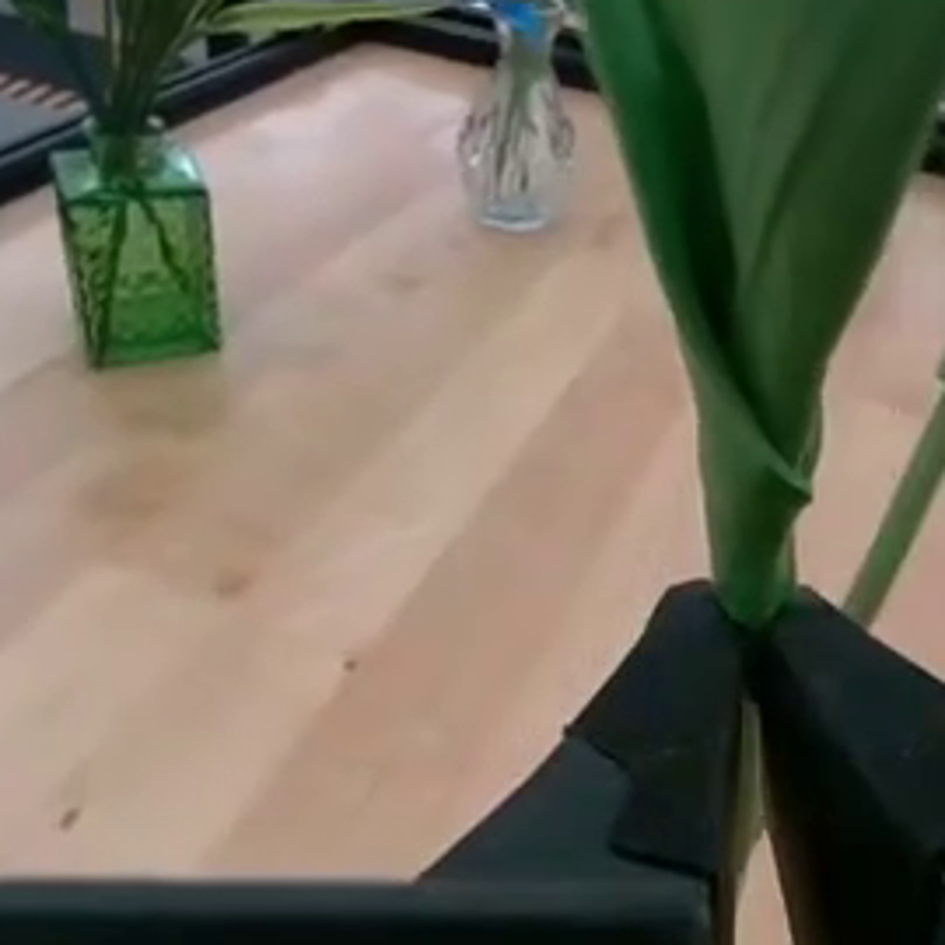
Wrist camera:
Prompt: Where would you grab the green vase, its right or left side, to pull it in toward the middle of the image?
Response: right

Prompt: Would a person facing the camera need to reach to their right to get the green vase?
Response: yes

